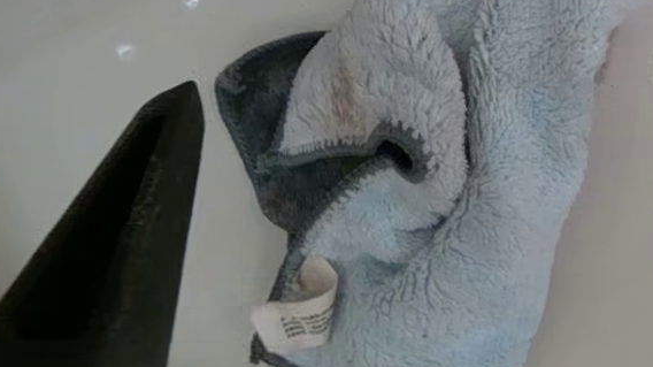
Question: I want the one farther from the camera, the towel @ (x=446, y=201) or pixel (x=50, y=106).
Answer: pixel (x=50, y=106)

Question: Which object lies further away from the lens, pixel (x=144, y=85) or pixel (x=389, y=142)?
Answer: pixel (x=144, y=85)

Question: Report the depth value at pixel (x=248, y=143). I need it in centimetres. Just the number.
Answer: 26.5

Question: Which one is closer up, pixel (x=604, y=177) or pixel (x=342, y=241)?
Answer: pixel (x=342, y=241)

Question: What distance is pixel (x=459, y=264) from the camera at (centimetres)? Just the number.
Answer: 21.4

